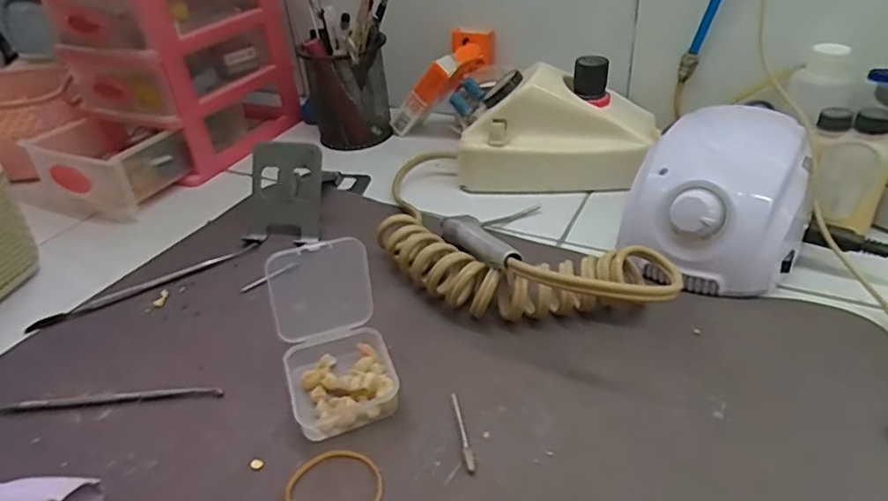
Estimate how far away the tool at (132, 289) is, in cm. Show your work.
Opposite edges: (25, 331), (262, 241)
Physical span across the line of sight: about 18.5 cm
Span in the image = sqrt((262 - 25)^2 + (331 - 241)^2) = 254 px
Focal length: about 570 px
Depth = focal length * physical span / span in the image = 570 * 18.5 / 254 = 41.5 cm
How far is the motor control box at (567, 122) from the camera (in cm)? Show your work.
Opposite edges: (460, 133), (658, 133)
Physical span across the line of sight: about 16.9 cm
Span in the image = 658 - 460 = 198 px
Depth = focal length * physical span / span in the image = 570 * 16.9 / 198 = 48.7 cm
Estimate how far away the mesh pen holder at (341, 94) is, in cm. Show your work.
Opposite edges: (344, 59), (344, 151)
Physical span across the line of sight: about 9.6 cm
Span in the image = 151 - 59 = 92 px
Depth = focal length * physical span / span in the image = 570 * 9.6 / 92 = 59.5 cm
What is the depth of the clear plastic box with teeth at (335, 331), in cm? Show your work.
Opposite edges: (307, 243), (353, 430)
Physical span across the line of sight: about 10.3 cm
Span in the image = sqrt((353 - 307)^2 + (430 - 243)^2) = 193 px
Depth = focal length * physical span / span in the image = 570 * 10.3 / 193 = 30.4 cm
